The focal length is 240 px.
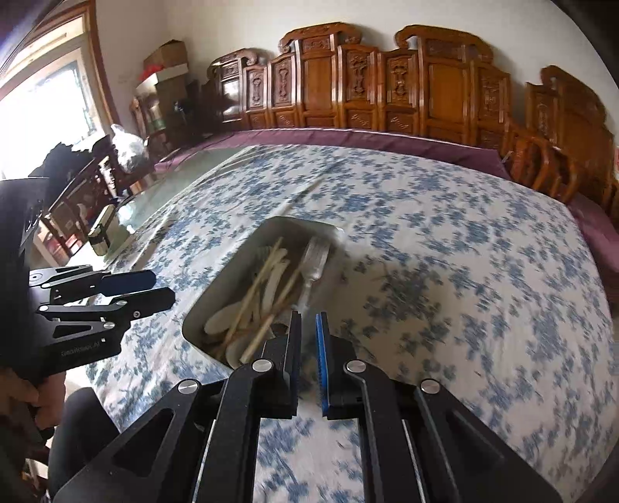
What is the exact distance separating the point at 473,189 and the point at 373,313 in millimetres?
400

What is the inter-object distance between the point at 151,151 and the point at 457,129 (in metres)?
1.914

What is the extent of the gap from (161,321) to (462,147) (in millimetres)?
1264

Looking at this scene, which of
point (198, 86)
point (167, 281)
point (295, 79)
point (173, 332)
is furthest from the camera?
point (198, 86)

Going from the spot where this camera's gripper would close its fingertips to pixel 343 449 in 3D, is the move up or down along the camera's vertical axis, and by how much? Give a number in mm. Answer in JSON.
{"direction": "down", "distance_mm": 136}

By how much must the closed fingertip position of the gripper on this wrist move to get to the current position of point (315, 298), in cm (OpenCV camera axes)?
(0.8, 0.7, 14.8)

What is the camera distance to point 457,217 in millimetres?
363

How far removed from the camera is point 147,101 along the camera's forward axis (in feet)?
4.072

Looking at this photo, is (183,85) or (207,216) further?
(183,85)

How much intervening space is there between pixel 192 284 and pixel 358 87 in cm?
125.2

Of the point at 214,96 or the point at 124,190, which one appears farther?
the point at 214,96

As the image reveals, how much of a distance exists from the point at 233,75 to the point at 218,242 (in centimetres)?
160.5

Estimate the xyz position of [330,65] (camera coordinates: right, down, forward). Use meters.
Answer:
(0.122, -1.088, 0.988)

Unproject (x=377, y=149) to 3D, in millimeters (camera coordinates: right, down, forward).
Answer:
(289, -465, 884)

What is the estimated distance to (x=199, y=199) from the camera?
53.9cm

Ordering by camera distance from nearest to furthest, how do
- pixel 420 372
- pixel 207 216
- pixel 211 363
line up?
1. pixel 420 372
2. pixel 211 363
3. pixel 207 216

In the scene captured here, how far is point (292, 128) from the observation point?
1314 mm

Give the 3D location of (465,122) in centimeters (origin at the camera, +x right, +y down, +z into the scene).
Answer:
(77.1, -68.0, 82.5)

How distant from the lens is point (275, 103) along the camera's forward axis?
50.05 inches

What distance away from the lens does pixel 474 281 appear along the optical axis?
0.883 feet

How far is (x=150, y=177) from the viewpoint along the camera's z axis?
4.686 feet

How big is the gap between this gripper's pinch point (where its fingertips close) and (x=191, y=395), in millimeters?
79

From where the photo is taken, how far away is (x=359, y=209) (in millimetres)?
410

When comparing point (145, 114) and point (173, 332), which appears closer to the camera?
point (173, 332)

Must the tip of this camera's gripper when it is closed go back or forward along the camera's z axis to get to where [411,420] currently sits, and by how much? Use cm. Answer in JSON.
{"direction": "back", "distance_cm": 6.9}

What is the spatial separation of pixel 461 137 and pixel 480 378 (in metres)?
1.168

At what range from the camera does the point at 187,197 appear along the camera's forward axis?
0.562 meters
